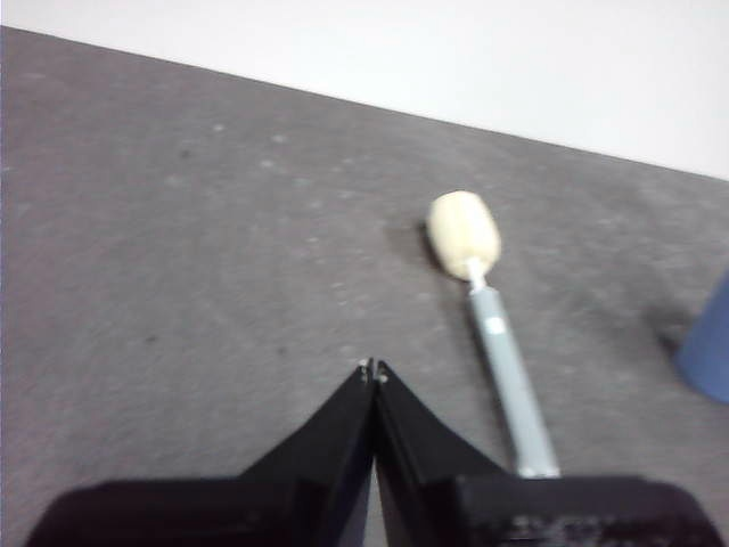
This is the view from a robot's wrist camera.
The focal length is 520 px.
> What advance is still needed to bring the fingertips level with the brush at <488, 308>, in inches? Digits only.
9.0
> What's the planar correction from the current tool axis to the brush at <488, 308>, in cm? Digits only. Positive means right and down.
[8.4, 8.3]
